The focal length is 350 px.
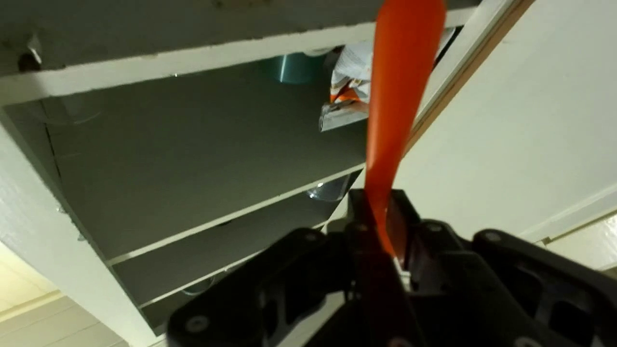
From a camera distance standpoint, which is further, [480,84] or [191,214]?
[191,214]

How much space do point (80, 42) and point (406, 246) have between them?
0.21 m

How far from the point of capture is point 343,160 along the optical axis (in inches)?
22.56

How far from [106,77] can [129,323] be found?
1.680 ft

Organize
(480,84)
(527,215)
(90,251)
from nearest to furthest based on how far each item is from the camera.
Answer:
1. (90,251)
2. (480,84)
3. (527,215)

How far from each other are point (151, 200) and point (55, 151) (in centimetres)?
14.8

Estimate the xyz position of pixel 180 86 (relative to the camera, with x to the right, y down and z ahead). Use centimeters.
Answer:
(-20.4, -13.8, 55.1)

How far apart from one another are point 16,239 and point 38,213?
1.48 inches

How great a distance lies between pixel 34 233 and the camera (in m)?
0.28

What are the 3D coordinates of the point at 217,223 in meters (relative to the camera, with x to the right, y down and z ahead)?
(-0.129, 0.067, 0.486)

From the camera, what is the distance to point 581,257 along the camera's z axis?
0.79m

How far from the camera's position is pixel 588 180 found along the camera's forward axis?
533 mm

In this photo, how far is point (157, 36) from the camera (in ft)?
0.72

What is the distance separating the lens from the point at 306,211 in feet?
2.49

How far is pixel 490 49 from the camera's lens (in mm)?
350

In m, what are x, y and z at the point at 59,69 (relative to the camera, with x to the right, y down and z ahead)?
(-0.135, -0.056, 0.189)

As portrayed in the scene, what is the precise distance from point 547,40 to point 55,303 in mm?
2735

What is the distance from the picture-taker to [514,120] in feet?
1.40

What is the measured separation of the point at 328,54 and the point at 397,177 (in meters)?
0.21

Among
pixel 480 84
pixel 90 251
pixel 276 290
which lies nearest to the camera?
pixel 276 290

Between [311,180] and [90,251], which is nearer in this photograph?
[90,251]

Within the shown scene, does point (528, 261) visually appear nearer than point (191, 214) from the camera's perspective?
Yes

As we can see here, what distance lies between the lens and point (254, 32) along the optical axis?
245 mm
